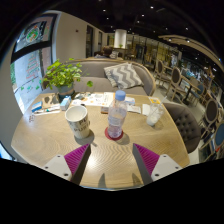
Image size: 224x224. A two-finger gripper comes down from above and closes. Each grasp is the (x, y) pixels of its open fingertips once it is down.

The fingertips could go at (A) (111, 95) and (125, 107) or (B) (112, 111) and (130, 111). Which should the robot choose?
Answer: A

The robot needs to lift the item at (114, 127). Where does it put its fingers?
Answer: [[111, 99], [126, 99]]

